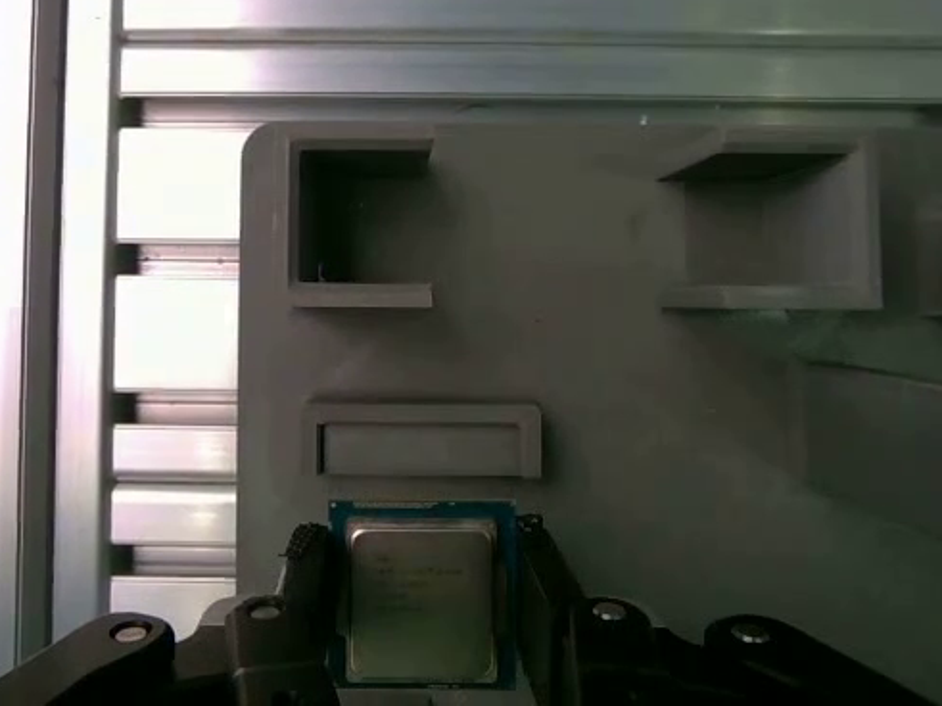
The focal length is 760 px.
the grey fixture block at column 781, row 211 camera range: 184 millimetres.
the grey fixture block at column 781, row 211_width: 47 millimetres.
